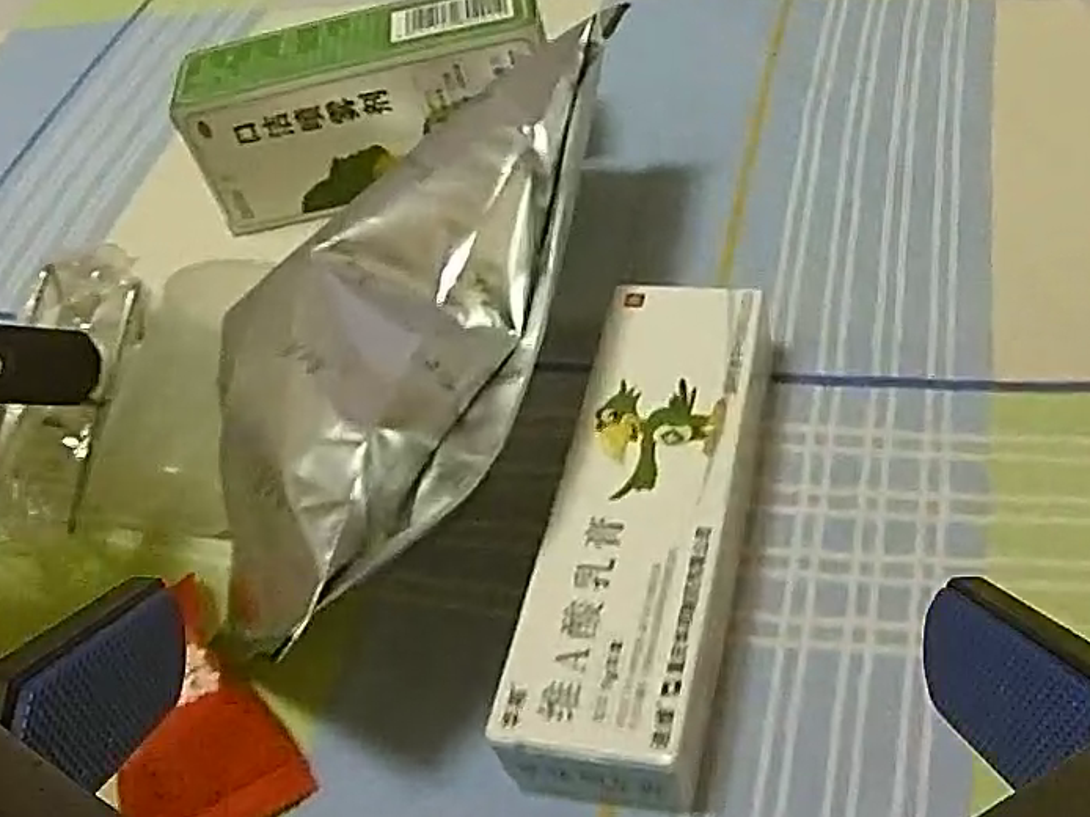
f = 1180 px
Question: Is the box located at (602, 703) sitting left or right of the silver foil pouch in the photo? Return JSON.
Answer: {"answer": "right"}

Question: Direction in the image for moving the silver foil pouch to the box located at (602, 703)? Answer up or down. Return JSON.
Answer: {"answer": "down"}

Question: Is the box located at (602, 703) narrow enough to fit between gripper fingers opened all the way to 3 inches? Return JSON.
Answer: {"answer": true}

